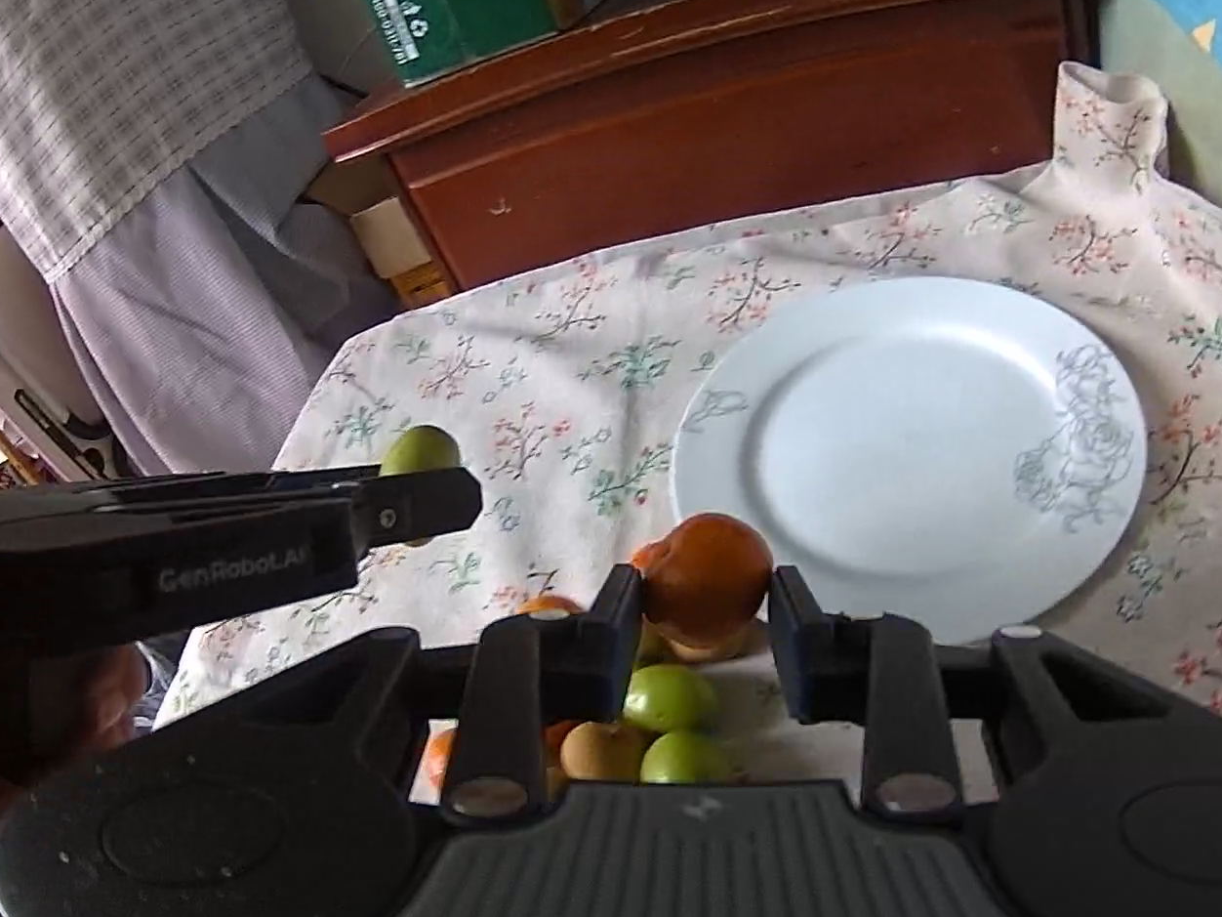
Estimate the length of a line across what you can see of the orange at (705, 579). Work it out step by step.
True size ≈ 2.7 cm
Edges: (689, 646), (721, 514)
Apparent size = √((721 - 689)² + (646 - 514)²) = 136 px
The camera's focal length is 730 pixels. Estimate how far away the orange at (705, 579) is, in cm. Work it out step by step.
Distance = focal length × true size / apparent size = 730 × 2.7 / 136 = 14.5 cm
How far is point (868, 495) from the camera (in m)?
0.290
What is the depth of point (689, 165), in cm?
42.6
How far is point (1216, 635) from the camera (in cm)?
19.5
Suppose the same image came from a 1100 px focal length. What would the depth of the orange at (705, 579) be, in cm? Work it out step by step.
Distance = focal length × true size / apparent size = 1100 × 2.7 / 136 = 21.8 cm
